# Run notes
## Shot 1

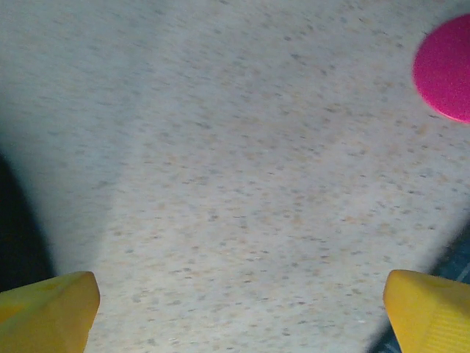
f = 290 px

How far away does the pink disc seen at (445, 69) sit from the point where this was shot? Close to 0.184 metres.
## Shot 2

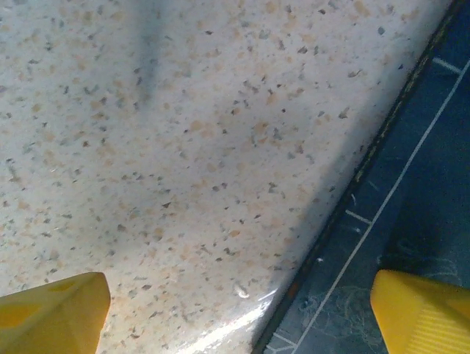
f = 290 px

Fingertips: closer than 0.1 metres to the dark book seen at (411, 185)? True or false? true
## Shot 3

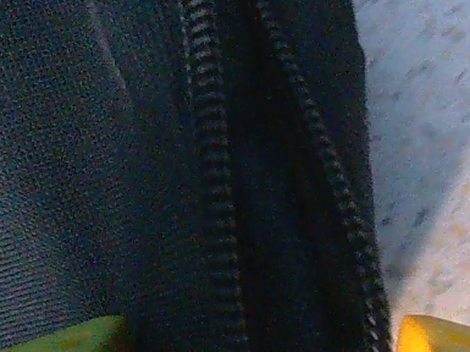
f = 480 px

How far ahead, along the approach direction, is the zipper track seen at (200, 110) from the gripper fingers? It's 0.012 metres.
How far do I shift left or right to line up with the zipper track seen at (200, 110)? For the zipper track seen at (200, 110): 0.012 metres to the left.
